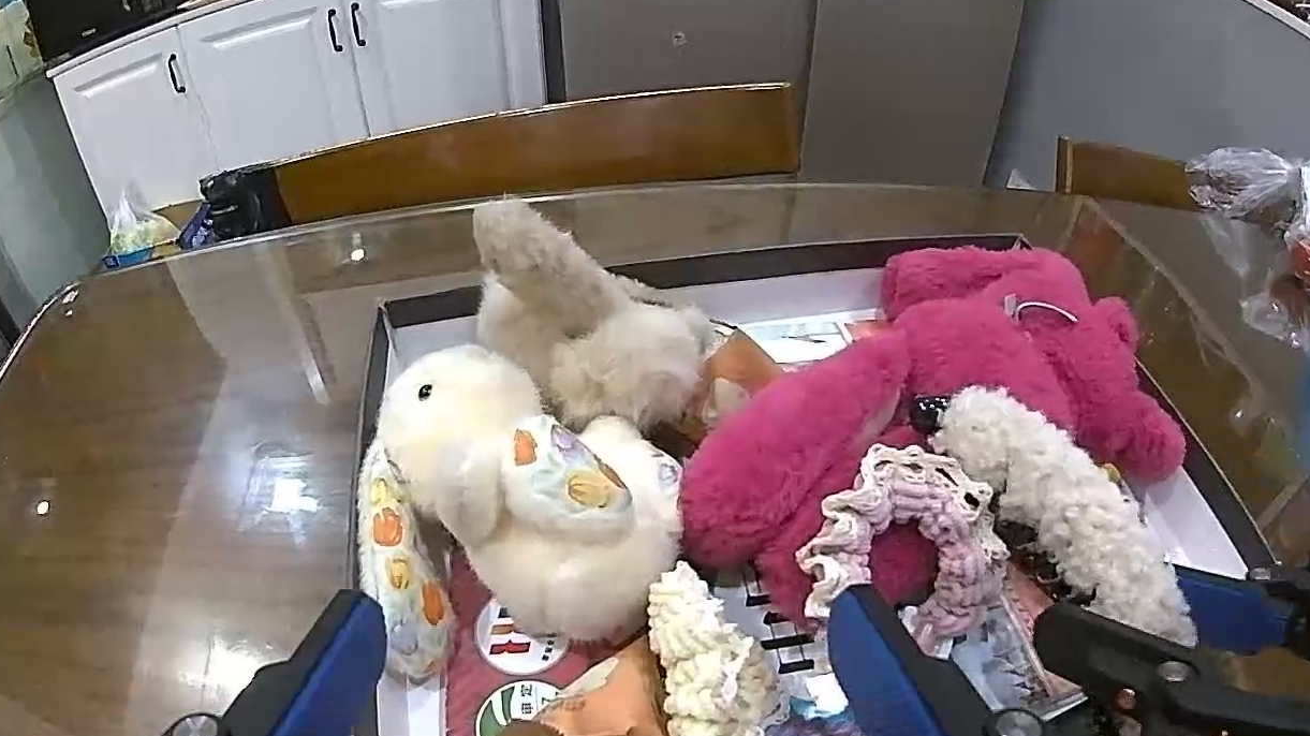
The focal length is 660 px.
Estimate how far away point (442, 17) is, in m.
1.260
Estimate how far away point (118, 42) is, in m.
1.091
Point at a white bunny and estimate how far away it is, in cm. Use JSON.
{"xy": [519, 491], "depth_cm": 15.7}
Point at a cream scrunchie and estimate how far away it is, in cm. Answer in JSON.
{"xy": [712, 695], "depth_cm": 13.6}
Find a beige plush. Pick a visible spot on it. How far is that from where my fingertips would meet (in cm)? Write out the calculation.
Where the fingertips would meet: at (608, 587), depth: about 13.1 cm
Beige plush: at (584, 330), depth: about 20.2 cm
Forward = object depth - fingertip depth = 20.2 - 13.1 = 7.1 cm
Right of the fingertips: about -0.8 cm
Down from the fingertips: about -6.1 cm
Total distance = sqrt(forward^2 + right^2 + down^2) = sqrt(7.1^2 + (-0.8)^2 + (-6.1)^2) = 9.4 cm
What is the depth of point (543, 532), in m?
0.159
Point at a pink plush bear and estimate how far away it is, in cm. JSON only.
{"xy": [981, 370], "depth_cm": 18.3}
